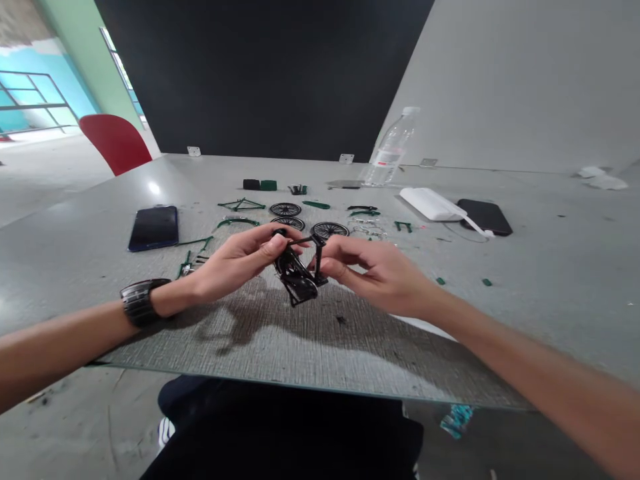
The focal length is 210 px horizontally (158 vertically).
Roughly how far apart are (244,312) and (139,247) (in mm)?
226

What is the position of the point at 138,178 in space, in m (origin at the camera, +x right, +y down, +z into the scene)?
(-0.513, -0.232, 0.487)

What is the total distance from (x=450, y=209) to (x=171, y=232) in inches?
21.05

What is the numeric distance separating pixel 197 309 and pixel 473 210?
58.8 centimetres

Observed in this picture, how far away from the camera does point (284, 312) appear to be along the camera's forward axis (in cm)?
24.4

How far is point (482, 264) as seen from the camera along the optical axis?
1.255 ft

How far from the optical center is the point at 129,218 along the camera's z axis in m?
0.335

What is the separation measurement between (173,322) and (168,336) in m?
0.018

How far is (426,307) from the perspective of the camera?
0.644 feet

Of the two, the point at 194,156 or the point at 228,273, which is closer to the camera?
the point at 228,273

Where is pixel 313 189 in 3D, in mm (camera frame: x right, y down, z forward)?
(-22, -173, 544)

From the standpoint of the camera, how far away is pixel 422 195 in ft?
1.725

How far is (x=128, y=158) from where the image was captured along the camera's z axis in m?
1.096

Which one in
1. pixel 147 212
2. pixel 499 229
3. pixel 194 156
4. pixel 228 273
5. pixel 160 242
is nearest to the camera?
pixel 228 273

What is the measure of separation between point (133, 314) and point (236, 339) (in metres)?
0.105

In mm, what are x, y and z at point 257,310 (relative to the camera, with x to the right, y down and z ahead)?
(-75, 111, 239)

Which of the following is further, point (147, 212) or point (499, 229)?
point (499, 229)

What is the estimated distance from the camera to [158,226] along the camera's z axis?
1.065ft

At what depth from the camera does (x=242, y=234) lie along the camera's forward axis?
192mm

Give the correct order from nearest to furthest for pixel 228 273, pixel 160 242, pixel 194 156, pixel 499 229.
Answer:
pixel 228 273
pixel 160 242
pixel 499 229
pixel 194 156

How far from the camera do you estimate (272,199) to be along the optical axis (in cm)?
46.7

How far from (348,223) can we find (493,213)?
321 mm

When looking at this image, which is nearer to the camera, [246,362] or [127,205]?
[246,362]
